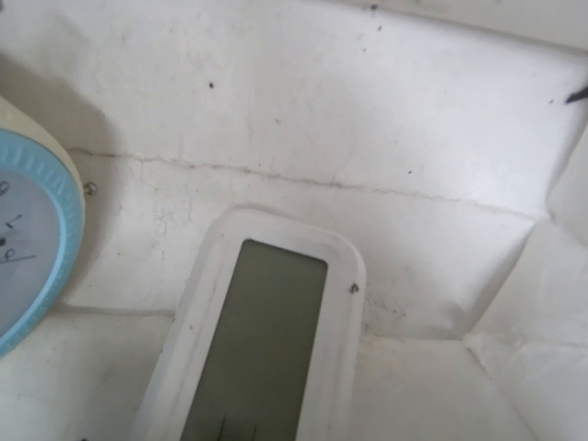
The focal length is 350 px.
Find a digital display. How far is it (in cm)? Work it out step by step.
Pixel: (252, 365)
Endpoints: (207, 352), (306, 383)
Size in pixels = √((306 - 207)² + (383 - 352)²) = 104 px
Physical size ≈ 2.8 cm
Depth = focal length · physical size / size in pixels = 350 · 2.8 / 104 = 9.4 cm
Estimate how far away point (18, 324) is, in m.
0.111
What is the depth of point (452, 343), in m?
0.144
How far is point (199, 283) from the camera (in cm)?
10.6
